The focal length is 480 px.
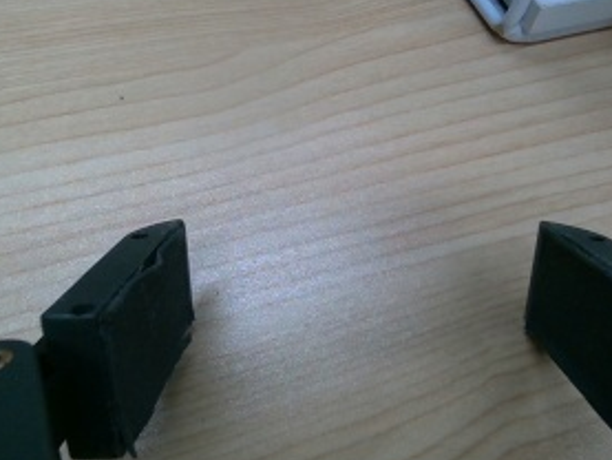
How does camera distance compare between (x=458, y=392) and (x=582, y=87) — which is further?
(x=582, y=87)

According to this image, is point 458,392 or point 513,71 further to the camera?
point 513,71

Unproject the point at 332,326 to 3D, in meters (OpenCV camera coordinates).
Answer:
(0.006, 0.021, 0.103)

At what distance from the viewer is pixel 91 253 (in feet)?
0.366

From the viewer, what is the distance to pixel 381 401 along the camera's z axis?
0.314 feet

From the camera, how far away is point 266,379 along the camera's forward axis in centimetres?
9.8

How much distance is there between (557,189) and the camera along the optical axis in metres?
0.119

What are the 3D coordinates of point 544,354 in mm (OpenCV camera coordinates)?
(50, 26, 100)

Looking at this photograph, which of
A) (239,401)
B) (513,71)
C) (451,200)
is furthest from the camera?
(513,71)

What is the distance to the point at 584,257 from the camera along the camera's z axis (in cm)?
7.4

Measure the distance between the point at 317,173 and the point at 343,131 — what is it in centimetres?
1.6

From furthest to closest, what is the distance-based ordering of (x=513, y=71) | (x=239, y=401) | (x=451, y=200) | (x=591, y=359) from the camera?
(x=513, y=71) → (x=451, y=200) → (x=239, y=401) → (x=591, y=359)

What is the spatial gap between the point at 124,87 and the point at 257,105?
0.128 ft

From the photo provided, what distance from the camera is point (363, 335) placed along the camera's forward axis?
0.102 meters

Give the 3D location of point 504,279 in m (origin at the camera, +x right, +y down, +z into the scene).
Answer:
(0.045, 0.011, 0.108)

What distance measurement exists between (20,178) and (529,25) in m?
0.144

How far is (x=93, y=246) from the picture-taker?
4.43 inches

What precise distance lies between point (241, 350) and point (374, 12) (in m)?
0.114

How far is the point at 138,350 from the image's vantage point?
0.069 m

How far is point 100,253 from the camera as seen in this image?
11.2 cm

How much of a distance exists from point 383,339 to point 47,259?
0.078 meters

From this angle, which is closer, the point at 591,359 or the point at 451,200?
the point at 591,359
